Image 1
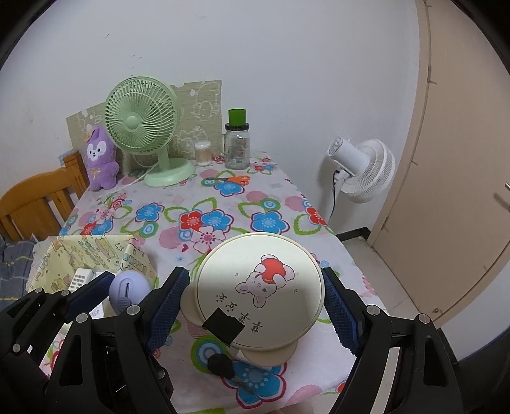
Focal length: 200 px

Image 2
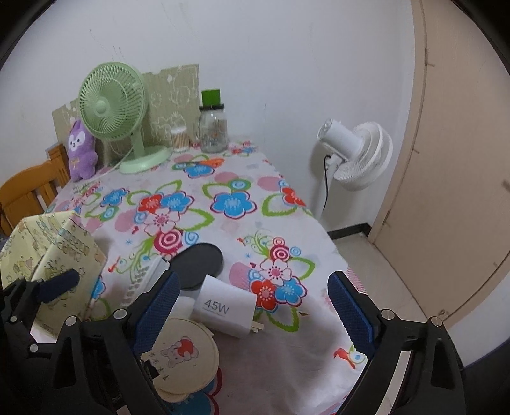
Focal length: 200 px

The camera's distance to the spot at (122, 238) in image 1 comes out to 23 centimetres.
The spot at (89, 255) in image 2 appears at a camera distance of 20 centimetres.
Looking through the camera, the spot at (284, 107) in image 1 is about 64 centimetres away.
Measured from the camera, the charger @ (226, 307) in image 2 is 16 centimetres away.
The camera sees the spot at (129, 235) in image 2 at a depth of 28 centimetres.
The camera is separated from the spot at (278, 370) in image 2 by 14 centimetres.
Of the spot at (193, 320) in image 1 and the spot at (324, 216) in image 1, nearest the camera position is the spot at (193, 320) in image 1.
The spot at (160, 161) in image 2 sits 50 centimetres from the camera.
